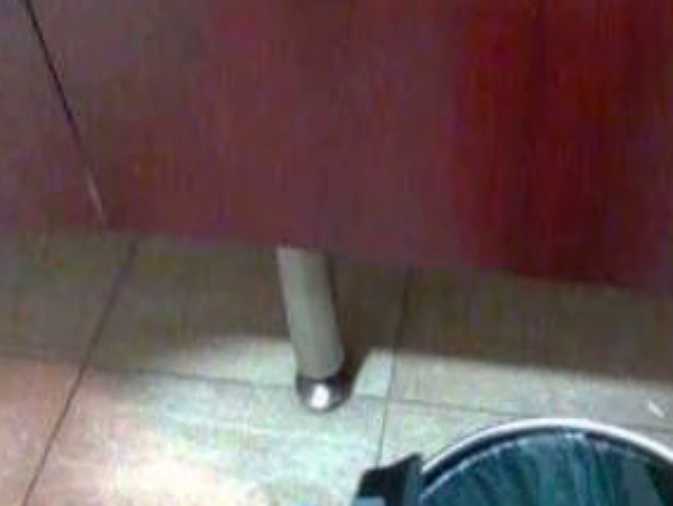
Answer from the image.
**Question:** From the camera, how far is the point at (10,372) in inches?
**Answer:** 31.7 inches

**Question:** How far is the point at (589,93) from me, looking through this camera in inches?
**Answer:** 17.0 inches

**Question:** Does the point at (421,46) or the point at (598,367) sit farther from the camera?
**Answer:** The point at (598,367)

**Question:** is the point at (331,355) more distant from the lens than the point at (282,67)
**Answer:** Yes

